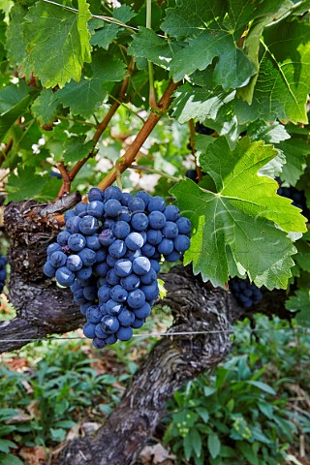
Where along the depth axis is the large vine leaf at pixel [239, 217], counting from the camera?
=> The camera is separated from the large vine leaf at pixel [239, 217] by 65.8 cm.
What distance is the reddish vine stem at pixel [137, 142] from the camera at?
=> Relative to the camera, the reddish vine stem at pixel [137, 142] sits at a depth of 68.6 cm.
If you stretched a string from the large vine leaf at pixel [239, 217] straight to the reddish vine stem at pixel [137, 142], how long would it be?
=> Going straight from the large vine leaf at pixel [239, 217] to the reddish vine stem at pixel [137, 142] covers 12.5 cm.
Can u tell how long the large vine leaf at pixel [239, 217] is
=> At full length, the large vine leaf at pixel [239, 217] measures close to 14.1 cm.
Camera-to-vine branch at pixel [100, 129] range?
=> The vine branch at pixel [100, 129] appears at a camera distance of 78.3 cm.
